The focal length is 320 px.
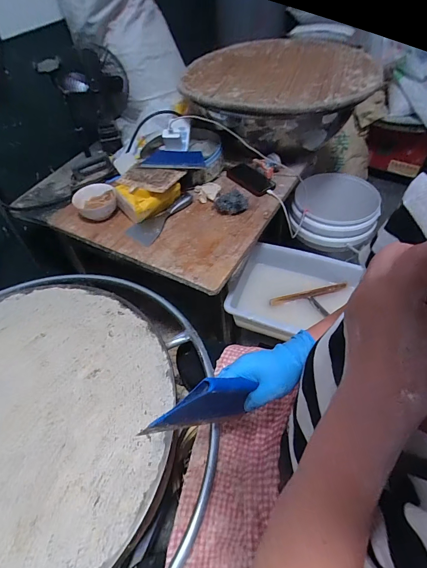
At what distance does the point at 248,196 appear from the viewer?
2.910 ft

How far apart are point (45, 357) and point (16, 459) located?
18.0 centimetres

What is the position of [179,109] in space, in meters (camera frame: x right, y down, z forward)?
(-0.124, -0.649, 1.185)

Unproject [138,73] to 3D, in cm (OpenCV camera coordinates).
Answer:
(-26.1, -73.3, 111.1)

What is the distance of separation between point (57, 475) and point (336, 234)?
1006 mm

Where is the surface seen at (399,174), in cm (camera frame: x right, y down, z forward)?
(97.9, -57.8, 168.0)

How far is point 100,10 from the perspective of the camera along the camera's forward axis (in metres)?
0.812

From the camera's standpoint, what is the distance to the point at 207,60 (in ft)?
3.490

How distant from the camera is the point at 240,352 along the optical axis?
0.688m

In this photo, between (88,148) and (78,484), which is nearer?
(78,484)

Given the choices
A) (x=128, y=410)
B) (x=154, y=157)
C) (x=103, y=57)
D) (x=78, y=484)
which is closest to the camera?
(x=78, y=484)

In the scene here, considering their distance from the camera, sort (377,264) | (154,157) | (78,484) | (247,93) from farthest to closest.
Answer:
(154,157) → (247,93) → (78,484) → (377,264)

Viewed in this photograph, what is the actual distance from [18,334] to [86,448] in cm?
29.5

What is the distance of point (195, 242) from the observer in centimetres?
82.3

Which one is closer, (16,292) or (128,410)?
(128,410)

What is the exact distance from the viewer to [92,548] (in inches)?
16.83

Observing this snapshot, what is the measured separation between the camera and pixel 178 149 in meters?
1.050

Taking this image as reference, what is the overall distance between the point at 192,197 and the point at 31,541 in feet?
2.652

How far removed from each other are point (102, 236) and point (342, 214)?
0.891 meters

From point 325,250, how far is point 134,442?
88.7cm

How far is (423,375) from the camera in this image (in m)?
0.174

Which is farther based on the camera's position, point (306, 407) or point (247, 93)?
point (247, 93)

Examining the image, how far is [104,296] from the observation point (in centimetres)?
70.3
